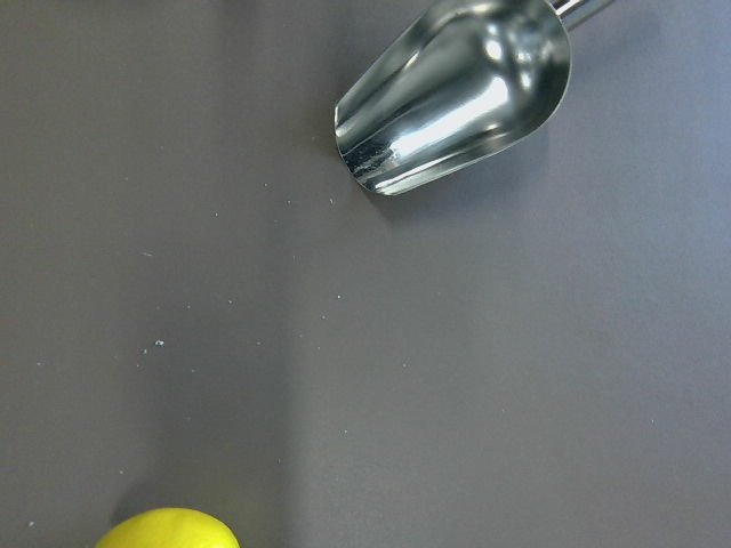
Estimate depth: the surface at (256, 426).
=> 34.2 cm
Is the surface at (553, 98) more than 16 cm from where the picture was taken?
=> yep
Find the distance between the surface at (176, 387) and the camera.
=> 34.2 cm
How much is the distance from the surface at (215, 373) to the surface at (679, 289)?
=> 30.8 cm
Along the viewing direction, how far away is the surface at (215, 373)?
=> 34.3 cm
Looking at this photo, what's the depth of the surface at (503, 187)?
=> 34.7 cm
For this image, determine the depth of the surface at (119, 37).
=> 34.8 cm
